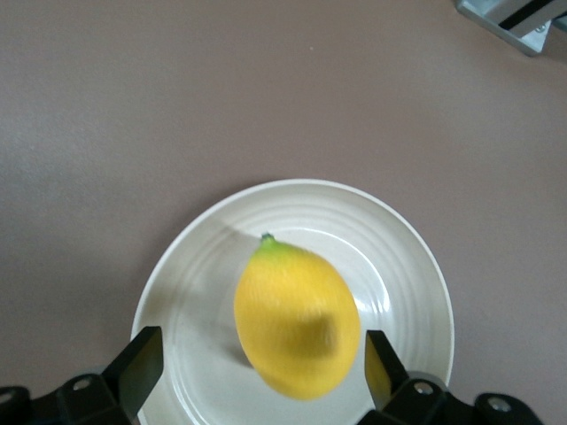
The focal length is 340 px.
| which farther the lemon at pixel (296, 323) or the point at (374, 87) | the point at (374, 87) |
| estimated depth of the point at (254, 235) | 212 mm |
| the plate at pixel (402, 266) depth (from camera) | 230 mm |
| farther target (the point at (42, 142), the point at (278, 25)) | the point at (278, 25) |
